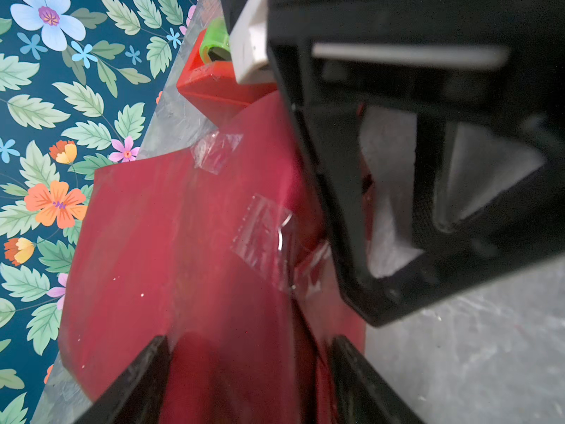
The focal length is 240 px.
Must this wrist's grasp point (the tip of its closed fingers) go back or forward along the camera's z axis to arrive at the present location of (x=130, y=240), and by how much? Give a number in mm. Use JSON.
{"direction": "forward", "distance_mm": 41}

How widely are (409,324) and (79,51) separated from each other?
55.4 centimetres

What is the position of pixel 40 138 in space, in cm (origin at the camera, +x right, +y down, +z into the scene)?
(-38.0, -10.9, 32.5)

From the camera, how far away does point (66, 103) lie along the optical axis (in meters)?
0.35

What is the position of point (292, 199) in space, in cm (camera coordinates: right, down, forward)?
(0.2, -0.4, 7.4)

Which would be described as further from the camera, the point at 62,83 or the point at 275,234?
the point at 62,83

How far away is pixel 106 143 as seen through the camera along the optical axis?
39.4 centimetres

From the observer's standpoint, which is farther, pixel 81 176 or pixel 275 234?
pixel 81 176

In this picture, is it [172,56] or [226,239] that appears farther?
[172,56]

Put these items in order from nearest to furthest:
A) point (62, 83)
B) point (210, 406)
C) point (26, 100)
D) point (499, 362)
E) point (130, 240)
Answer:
1. point (210, 406)
2. point (499, 362)
3. point (130, 240)
4. point (26, 100)
5. point (62, 83)

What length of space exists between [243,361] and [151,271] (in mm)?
75

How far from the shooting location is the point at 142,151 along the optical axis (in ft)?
1.27

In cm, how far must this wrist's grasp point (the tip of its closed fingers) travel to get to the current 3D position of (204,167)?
7.7

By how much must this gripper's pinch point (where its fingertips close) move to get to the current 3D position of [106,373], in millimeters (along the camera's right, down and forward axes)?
(-74, 24, 14)

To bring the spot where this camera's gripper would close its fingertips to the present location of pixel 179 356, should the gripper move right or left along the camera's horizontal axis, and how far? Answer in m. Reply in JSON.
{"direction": "left", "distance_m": 0.024}

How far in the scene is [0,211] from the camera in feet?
0.97

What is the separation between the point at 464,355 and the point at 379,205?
0.07 metres

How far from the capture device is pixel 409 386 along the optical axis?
0.11 meters

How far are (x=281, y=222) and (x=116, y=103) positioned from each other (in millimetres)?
490

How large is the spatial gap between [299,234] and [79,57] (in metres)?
0.51

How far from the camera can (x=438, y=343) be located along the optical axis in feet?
0.36

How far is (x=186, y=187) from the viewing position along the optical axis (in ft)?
0.39

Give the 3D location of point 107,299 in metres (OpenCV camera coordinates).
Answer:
(-0.104, 0.049, 0.128)

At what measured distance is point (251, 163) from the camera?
8.6 cm

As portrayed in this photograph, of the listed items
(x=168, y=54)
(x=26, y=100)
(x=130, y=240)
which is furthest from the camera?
(x=168, y=54)

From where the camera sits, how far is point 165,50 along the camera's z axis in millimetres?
466

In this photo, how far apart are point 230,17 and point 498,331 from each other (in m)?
0.16
